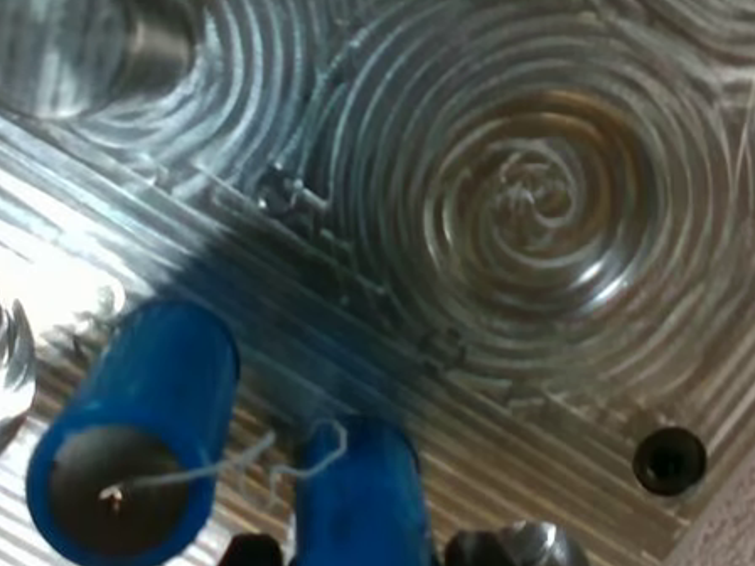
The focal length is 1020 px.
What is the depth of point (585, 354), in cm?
14.8
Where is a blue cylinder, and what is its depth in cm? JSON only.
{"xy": [149, 416], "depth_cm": 10.0}
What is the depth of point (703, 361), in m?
0.149
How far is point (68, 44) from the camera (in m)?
0.093
